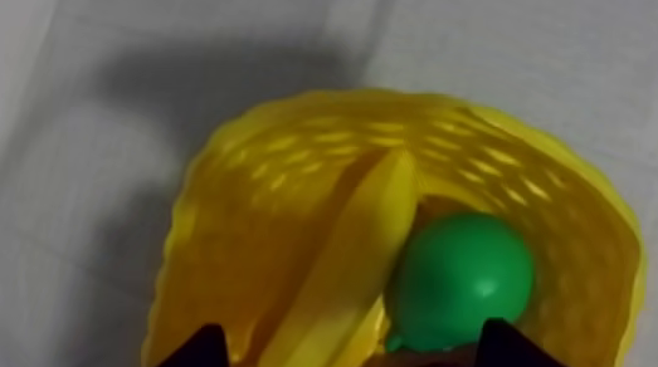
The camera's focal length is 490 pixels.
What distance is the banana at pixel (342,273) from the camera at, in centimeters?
The camera is 23.8 centimeters from the banana at pixel (342,273).
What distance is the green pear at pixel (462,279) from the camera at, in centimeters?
The camera is 22.2 centimeters from the green pear at pixel (462,279).
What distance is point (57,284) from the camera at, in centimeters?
The camera is 31.8 centimeters from point (57,284).
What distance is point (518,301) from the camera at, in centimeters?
The camera is 22.4 centimeters from point (518,301).
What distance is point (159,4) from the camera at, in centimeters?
The camera is 32.2 centimeters from point (159,4).
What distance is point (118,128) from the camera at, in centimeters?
The camera is 31.9 centimeters from point (118,128).
